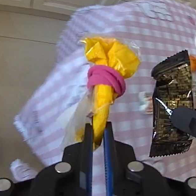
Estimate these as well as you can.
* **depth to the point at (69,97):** 26.5 centimetres
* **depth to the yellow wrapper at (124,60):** 13.1 centimetres
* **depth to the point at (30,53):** 94.8 centimetres
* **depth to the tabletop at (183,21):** 35.9 centimetres
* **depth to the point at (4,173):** 75.9 centimetres
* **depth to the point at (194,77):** 32.8 centimetres
